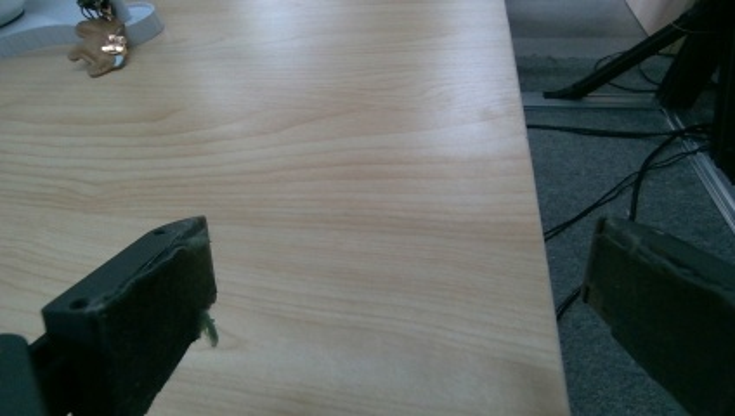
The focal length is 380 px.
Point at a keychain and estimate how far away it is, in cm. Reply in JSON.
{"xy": [101, 49], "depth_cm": 27.7}
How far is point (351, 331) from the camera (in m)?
0.126
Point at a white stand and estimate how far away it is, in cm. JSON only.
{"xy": [42, 30], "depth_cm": 31.6}
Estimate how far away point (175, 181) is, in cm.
18.6
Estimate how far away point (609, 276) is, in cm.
7.9
